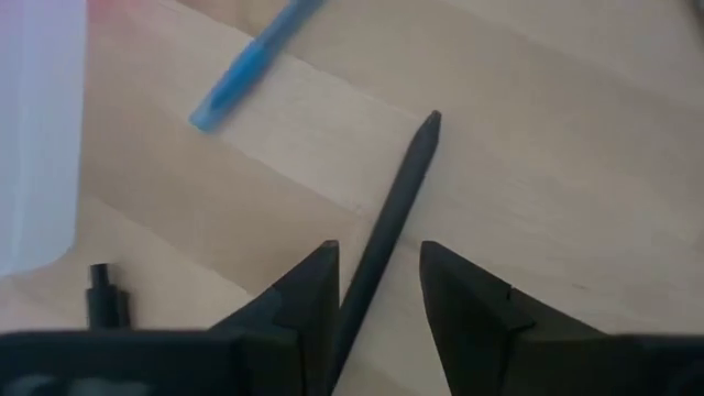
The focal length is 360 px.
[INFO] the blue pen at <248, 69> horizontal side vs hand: left
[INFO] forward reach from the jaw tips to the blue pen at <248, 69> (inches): 2.9
